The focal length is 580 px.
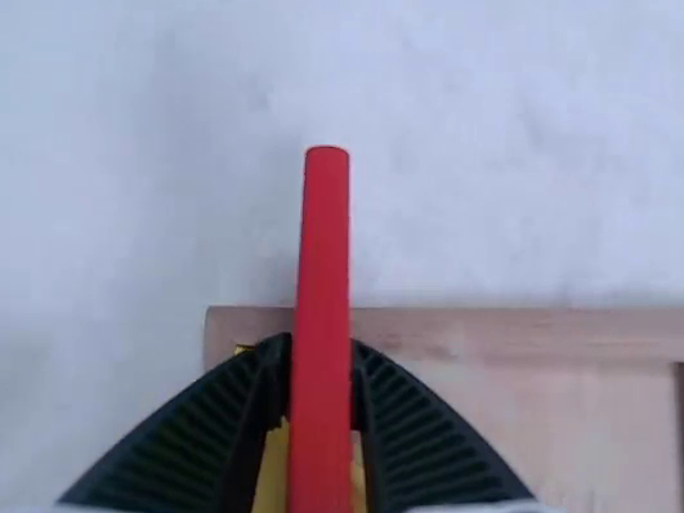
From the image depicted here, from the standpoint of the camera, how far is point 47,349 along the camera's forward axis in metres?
0.194

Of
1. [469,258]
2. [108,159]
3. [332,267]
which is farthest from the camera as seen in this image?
[108,159]

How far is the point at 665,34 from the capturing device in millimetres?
144

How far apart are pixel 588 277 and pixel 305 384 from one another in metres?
0.077

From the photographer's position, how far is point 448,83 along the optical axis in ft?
0.520

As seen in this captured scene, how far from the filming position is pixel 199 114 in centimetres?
18.2

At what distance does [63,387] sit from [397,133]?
0.135 m

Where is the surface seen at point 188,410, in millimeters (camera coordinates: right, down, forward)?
(-26, 27, 100)

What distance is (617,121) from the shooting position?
14.6 centimetres

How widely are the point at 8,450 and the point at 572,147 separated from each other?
0.200 metres

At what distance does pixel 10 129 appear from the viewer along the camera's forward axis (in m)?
0.206

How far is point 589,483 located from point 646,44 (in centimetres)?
10.5

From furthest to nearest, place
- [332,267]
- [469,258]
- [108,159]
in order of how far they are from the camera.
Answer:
[108,159]
[469,258]
[332,267]

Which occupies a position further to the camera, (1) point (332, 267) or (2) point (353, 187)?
(2) point (353, 187)

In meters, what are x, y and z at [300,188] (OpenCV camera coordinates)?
(-0.012, -0.020, 0.170)

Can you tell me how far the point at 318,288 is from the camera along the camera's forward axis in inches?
4.70

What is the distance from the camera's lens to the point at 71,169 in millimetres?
196

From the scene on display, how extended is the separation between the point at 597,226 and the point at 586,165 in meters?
0.015

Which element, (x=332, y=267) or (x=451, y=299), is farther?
(x=451, y=299)

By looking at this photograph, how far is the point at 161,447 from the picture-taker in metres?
0.091

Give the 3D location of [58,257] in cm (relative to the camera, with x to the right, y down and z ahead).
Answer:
(-9.6, 0.0, 19.5)

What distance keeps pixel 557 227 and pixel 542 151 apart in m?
0.020

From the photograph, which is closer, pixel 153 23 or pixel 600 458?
pixel 600 458
